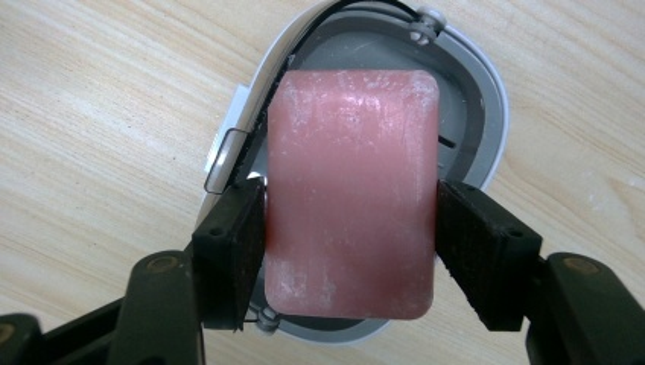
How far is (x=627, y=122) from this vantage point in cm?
15.7

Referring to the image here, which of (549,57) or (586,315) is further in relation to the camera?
(549,57)

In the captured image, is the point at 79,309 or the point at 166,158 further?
the point at 79,309

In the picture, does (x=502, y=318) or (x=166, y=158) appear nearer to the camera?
(x=502, y=318)

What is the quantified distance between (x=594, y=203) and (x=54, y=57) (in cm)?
27.4

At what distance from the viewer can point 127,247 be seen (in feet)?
0.578

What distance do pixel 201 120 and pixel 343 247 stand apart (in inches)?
4.35

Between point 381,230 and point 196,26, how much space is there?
5.04 inches

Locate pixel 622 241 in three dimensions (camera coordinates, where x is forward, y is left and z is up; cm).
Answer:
(17.4, -15.9, -3.1)

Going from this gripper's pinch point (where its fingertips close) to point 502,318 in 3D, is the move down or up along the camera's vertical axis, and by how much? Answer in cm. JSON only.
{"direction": "down", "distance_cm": 2.4}

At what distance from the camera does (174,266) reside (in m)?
0.065

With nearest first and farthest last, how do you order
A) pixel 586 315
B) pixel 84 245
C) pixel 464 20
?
pixel 586 315, pixel 464 20, pixel 84 245

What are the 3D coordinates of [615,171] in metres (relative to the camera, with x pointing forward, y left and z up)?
(0.164, -0.146, 0.005)

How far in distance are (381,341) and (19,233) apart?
0.207 m

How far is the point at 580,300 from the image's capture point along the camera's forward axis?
0.056m

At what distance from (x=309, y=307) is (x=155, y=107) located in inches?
4.98

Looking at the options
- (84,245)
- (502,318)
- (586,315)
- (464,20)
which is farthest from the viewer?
(84,245)

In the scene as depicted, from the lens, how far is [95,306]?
18.5 cm

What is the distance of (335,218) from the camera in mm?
81

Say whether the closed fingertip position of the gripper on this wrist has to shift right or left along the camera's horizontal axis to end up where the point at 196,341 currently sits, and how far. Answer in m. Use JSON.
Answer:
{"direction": "left", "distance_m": 0.027}

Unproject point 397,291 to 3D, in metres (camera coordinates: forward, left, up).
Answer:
(0.082, -0.019, -0.027)

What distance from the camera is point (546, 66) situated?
15.1 centimetres

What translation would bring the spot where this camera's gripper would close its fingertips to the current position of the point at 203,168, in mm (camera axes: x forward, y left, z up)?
(53, 68, 14)

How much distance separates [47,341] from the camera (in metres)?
0.058

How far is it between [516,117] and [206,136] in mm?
150

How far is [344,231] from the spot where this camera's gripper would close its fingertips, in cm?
3.2

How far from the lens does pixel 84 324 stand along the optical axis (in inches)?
2.45
